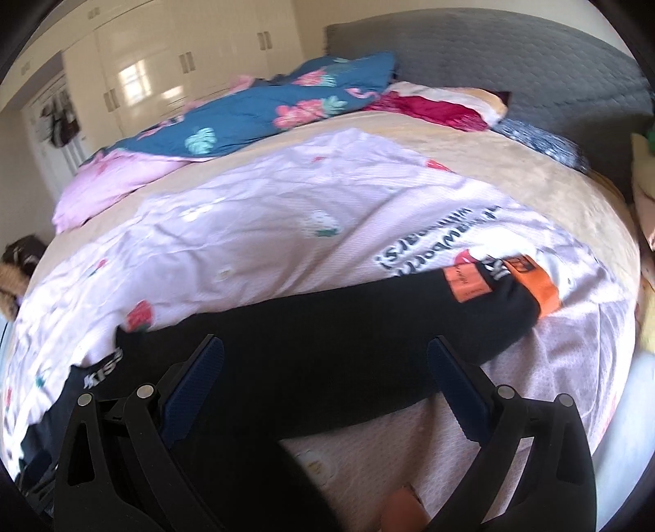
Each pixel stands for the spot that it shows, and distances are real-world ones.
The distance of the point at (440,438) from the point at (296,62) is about 305.2 cm.
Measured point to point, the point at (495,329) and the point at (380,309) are 11.3 cm apart.
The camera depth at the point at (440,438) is 13.6 cm.
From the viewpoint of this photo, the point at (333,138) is 59.1 cm away.
